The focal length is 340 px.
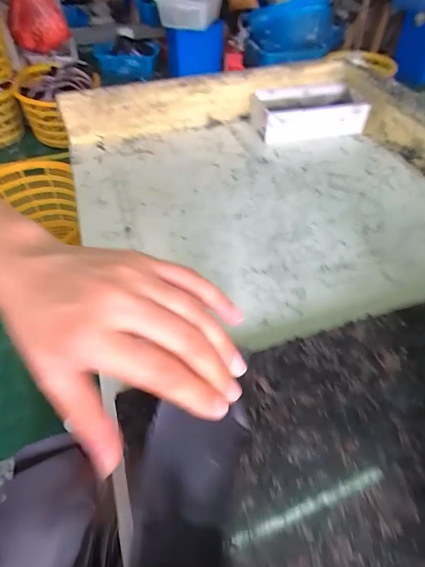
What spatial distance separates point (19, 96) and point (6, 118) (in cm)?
16.9

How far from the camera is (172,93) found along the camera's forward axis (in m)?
0.595

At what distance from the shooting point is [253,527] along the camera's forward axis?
22.5 cm

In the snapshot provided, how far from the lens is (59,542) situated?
0.272 m

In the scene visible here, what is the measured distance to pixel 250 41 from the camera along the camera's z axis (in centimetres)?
225.5

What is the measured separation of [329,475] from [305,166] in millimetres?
456

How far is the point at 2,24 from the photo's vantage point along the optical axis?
1927 mm

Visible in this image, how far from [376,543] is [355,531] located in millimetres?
13

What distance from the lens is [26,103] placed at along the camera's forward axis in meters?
1.925

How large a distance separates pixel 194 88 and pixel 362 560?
651 millimetres

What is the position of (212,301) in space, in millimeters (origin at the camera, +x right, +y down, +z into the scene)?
(0, 11, 206)

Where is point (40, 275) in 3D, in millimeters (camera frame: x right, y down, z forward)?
(-96, -5, 190)

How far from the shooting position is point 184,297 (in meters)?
0.196

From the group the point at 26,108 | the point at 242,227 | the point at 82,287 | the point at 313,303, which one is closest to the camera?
the point at 82,287

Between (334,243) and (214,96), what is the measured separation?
0.372 m

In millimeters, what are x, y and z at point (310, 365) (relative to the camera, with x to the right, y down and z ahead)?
(86, 72, 302)

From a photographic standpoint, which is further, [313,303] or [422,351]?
[313,303]

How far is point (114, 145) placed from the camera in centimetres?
59.9

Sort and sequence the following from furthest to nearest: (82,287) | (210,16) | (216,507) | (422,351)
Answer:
(210,16) > (422,351) > (216,507) > (82,287)

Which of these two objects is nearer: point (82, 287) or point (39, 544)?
point (82, 287)

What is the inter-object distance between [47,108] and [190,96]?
164.8 cm

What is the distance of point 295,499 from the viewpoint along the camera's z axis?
235 millimetres

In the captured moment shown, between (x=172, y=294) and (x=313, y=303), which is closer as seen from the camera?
(x=172, y=294)
